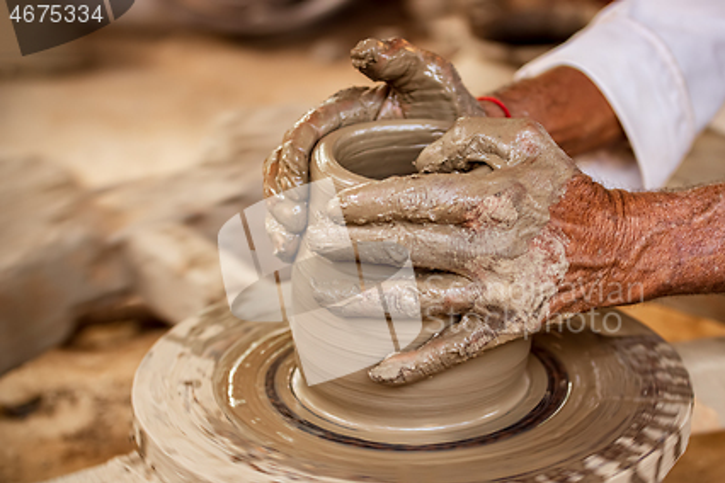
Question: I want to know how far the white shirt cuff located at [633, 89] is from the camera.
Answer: 750 mm

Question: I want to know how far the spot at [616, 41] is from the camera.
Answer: 758 mm

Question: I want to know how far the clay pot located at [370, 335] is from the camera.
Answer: 514 mm

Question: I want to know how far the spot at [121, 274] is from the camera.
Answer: 836 mm

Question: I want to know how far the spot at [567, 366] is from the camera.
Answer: 591 mm

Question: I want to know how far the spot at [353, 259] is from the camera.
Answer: 504 mm

